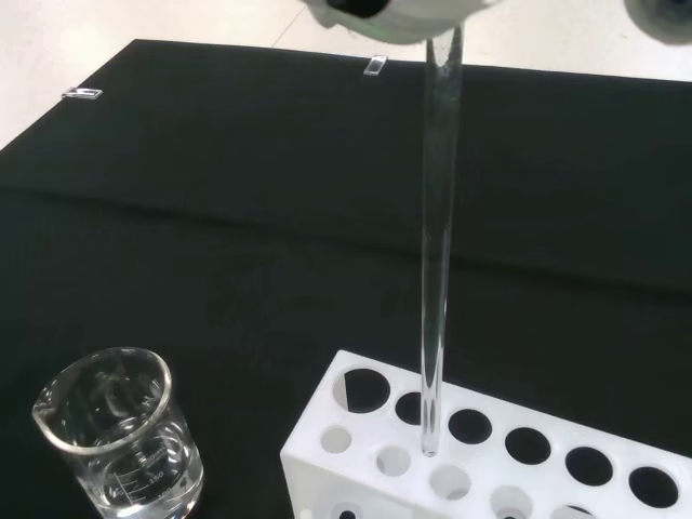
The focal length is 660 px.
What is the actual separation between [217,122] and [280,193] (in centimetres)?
16.0

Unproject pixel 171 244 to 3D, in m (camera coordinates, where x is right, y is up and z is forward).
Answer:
(-0.158, 0.014, 0.587)

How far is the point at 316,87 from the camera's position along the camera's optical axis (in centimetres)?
78.5

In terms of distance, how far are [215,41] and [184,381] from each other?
2.018 feet

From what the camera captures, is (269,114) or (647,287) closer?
(647,287)

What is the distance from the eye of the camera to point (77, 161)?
2.289ft

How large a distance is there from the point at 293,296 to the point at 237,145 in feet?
0.790

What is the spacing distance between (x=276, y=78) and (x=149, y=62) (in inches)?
7.14

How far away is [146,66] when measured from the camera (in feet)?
2.806

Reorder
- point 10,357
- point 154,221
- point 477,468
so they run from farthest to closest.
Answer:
point 154,221, point 10,357, point 477,468

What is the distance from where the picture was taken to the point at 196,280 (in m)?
0.551

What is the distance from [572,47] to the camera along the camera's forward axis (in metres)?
0.817

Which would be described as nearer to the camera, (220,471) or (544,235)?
(220,471)

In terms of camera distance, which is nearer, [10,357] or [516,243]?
[10,357]

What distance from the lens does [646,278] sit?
520 millimetres

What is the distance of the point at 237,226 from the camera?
60.1 centimetres

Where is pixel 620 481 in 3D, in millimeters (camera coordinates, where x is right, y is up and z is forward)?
(125, -102, 308)

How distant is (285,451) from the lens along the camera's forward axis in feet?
1.075

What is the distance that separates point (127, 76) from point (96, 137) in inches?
5.71

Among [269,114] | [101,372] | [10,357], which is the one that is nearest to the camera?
[101,372]

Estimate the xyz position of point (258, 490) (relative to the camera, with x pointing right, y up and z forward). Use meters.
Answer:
(-0.055, -0.142, 0.409)

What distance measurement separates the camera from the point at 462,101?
0.741 meters

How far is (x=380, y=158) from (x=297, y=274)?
0.181 metres
